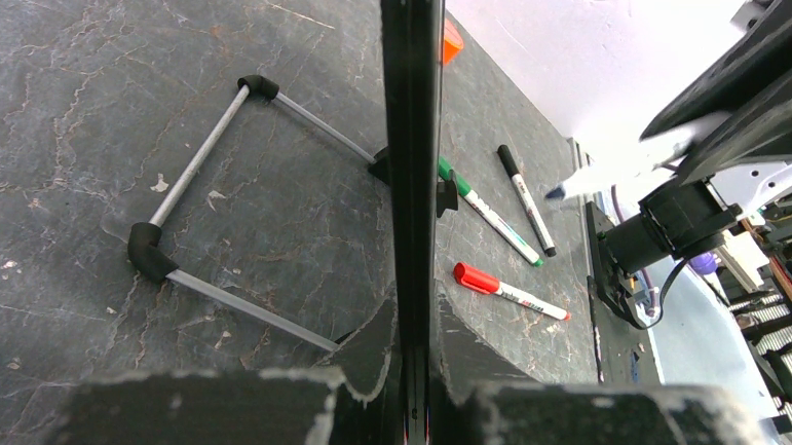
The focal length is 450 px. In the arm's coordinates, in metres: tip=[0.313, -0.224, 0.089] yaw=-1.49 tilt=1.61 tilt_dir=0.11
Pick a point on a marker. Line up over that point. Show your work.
Marker: pixel (529, 255)
Going straight down, the gripper lands at: (298, 376)
Error right in the picture ≈ 0.203 m
Error up in the picture ≈ 0.175 m
Picture right, in the arm's axes = (cos(yaw), sin(yaw)) = (cos(-1.49), sin(-1.49)) = (0.081, -0.997)
Picture up, in the arm's axes = (-sin(yaw), cos(yaw)) = (0.997, 0.081)
Move = error right · picture right + error up · picture up = 0.203 · (0.081, -0.997) + 0.175 · (0.997, 0.081) = (0.191, -0.188) m
Goal = tip + move = (0.313, -0.224) + (0.191, -0.188) = (0.504, -0.412) m
Distance to move = √(0.191² + (-0.188)²) = 0.268 m
Lined up to begin with (within 0.02 m)? 0.268 ≥ 0.02, so no
